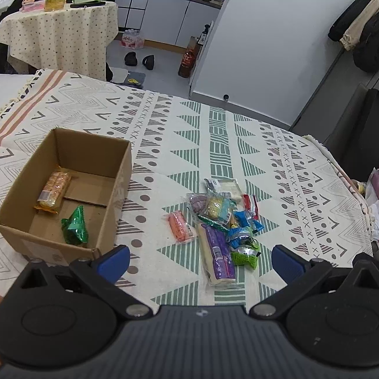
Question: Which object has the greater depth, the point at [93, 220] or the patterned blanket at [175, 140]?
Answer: The patterned blanket at [175, 140].

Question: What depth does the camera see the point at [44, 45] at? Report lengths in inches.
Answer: Around 21.2 in.

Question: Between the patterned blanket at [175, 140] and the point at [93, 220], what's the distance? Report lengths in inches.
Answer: Around 11.6 in.

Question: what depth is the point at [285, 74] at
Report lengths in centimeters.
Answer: Around 136.5 cm.

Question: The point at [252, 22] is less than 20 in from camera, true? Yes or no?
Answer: No.

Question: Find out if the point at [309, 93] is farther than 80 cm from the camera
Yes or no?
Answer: Yes.

